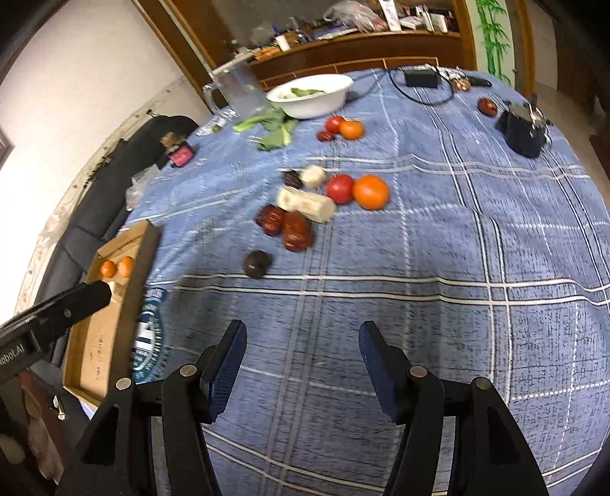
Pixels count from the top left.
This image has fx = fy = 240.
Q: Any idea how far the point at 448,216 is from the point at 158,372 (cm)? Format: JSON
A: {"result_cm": 33.4}
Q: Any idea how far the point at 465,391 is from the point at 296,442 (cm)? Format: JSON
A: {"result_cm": 12.7}
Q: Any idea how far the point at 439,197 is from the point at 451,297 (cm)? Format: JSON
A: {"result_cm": 10.3}
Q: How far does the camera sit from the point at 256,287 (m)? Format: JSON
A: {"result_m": 0.218}
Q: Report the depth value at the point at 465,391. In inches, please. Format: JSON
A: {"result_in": 2.4}
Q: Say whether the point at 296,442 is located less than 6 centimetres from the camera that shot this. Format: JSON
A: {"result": false}
